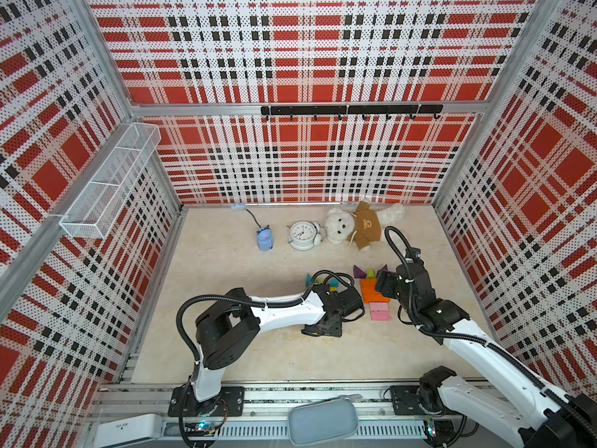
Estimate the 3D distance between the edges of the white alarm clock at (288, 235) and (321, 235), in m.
0.130
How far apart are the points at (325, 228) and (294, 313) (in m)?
0.591
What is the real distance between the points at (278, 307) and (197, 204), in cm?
90.8
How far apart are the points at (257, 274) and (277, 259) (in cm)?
10.1
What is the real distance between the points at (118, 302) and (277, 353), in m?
0.527
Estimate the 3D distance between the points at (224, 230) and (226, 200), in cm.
17.5
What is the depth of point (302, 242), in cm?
105.9
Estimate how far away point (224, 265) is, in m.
1.040
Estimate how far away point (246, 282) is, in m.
1.013
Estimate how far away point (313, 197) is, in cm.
127.3
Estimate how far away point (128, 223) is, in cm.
92.4
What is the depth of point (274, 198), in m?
1.284
